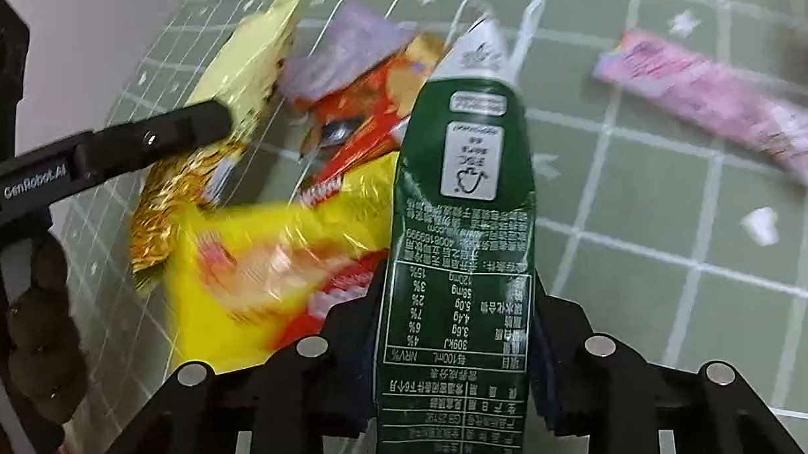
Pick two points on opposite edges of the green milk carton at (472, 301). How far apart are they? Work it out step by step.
True span ~ 3.4 cm
Edges: (383, 297), (531, 305)
Span in pixels = sqrt((531 - 383)**2 + (305 - 297)**2) = 148 px
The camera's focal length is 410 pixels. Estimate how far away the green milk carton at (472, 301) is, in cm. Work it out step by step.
Distance = focal length * true span / span in pixels = 410 * 3.4 / 148 = 9.4 cm
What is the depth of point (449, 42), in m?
0.214
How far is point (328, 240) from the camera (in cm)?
14.6
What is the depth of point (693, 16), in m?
0.174
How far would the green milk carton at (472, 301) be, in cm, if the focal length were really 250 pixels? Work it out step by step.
Distance = focal length * true span / span in pixels = 250 * 3.4 / 148 = 5.7 cm
